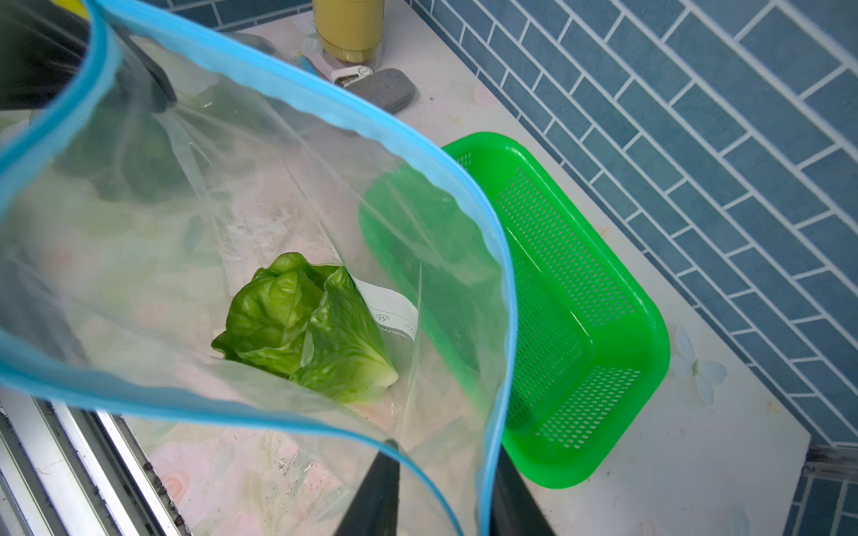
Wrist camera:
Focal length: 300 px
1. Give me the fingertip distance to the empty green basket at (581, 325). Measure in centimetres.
The empty green basket at (581, 325) sits 43.1 cm from the gripper's fingertips.
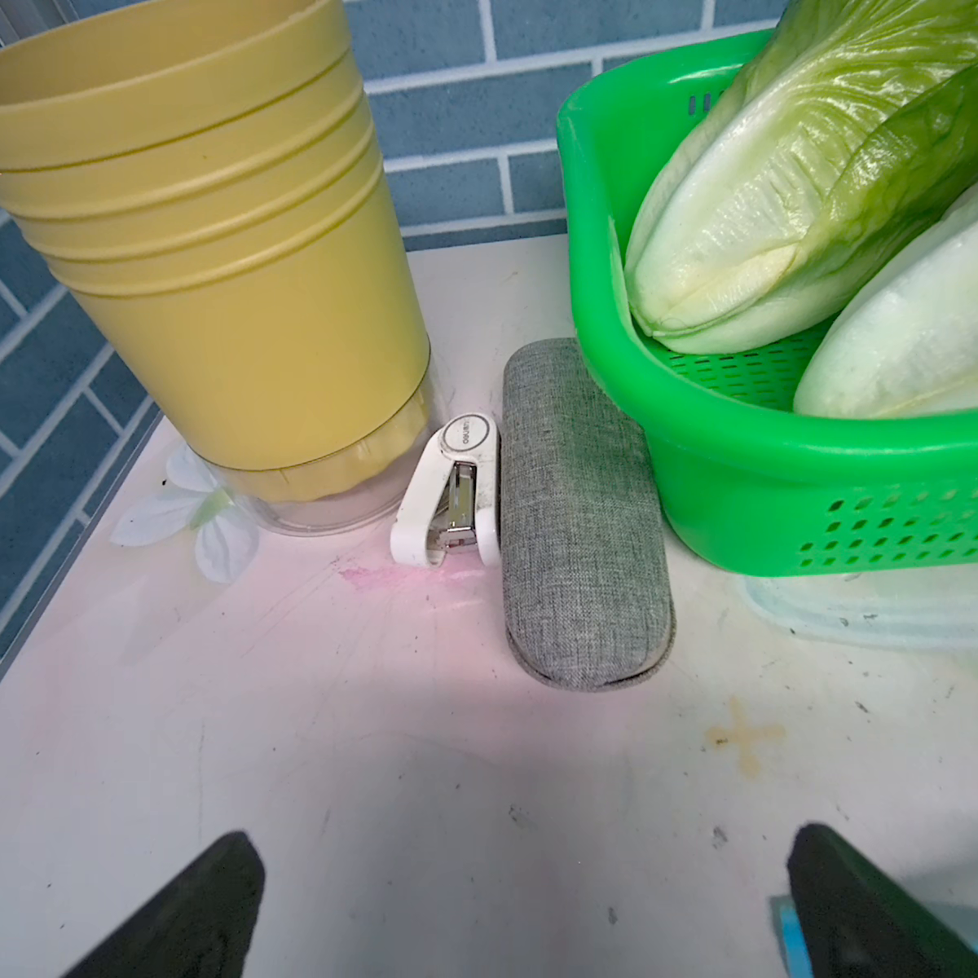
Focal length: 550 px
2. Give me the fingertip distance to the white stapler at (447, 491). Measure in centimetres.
The white stapler at (447, 491) sits 14.3 cm from the gripper's fingertips.
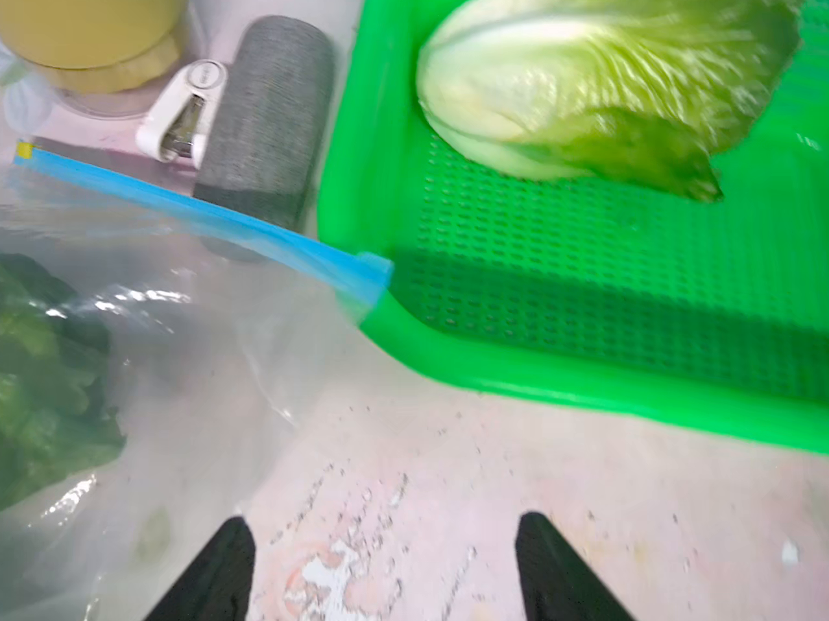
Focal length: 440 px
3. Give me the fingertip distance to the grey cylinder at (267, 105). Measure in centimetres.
The grey cylinder at (267, 105) sits 22.5 cm from the gripper's fingertips.
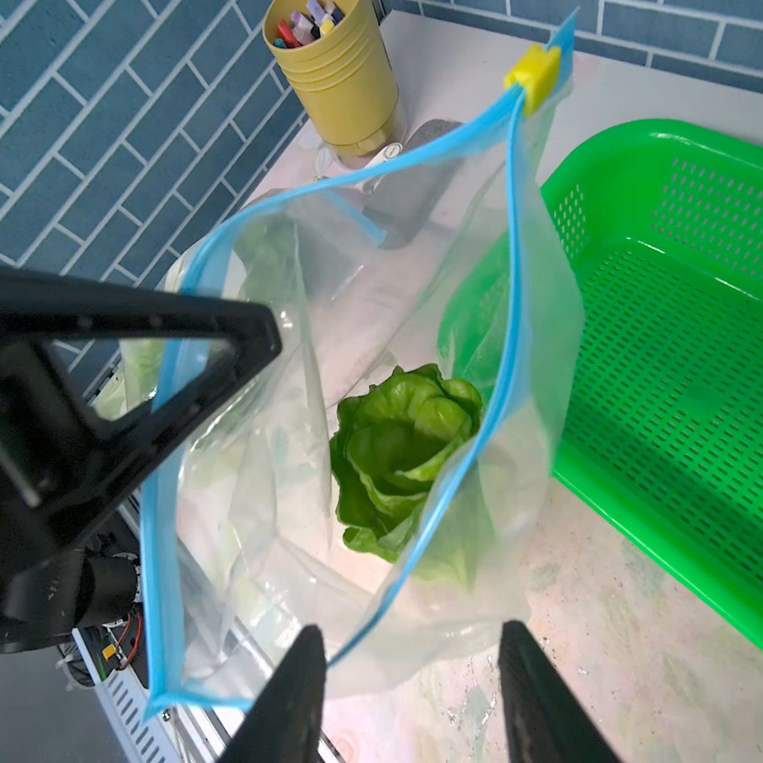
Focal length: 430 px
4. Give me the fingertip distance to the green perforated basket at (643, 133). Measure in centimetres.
The green perforated basket at (643, 133) sits 39.7 cm from the gripper's fingertips.
